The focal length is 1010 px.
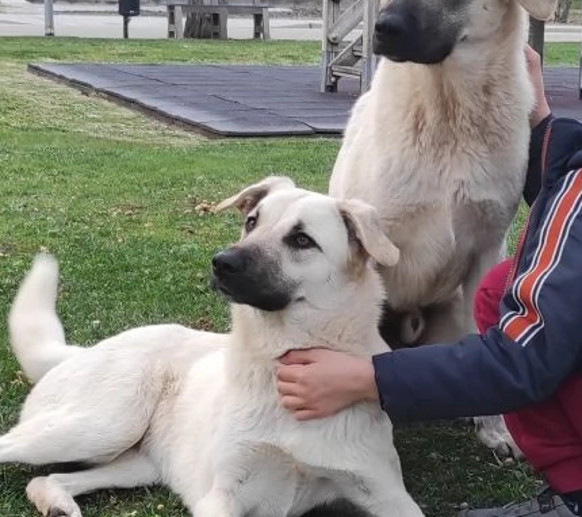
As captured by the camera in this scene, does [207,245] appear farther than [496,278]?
Yes

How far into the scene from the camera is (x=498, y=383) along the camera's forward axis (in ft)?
8.45

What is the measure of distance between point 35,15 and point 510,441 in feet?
93.9

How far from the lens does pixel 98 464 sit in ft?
10.8

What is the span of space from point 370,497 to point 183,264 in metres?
2.85

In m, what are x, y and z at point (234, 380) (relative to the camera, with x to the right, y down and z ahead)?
(-0.17, 0.37, 3.07)

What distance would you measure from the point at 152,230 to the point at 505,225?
3154 mm

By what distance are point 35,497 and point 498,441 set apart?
1.61m

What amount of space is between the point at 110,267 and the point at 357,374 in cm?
290

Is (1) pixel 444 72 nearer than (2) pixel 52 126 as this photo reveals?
Yes

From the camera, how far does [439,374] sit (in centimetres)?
265

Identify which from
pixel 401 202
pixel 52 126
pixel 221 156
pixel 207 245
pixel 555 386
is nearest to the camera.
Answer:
pixel 555 386

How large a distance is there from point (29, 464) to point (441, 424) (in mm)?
1560

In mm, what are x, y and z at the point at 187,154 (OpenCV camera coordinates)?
(-912, -912, 8886)

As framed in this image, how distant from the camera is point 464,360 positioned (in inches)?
103

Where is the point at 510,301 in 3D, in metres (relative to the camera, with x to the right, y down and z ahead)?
(0.58, 0.11, 2.68)

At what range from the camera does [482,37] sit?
3760 millimetres

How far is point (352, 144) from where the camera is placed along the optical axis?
13.2 ft

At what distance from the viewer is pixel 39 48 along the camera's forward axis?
18414 mm

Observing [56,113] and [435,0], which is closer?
[435,0]

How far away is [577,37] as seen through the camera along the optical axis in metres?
27.1

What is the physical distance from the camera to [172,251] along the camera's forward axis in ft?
19.1

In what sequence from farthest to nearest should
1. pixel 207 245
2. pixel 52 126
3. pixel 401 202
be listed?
pixel 52 126 → pixel 207 245 → pixel 401 202
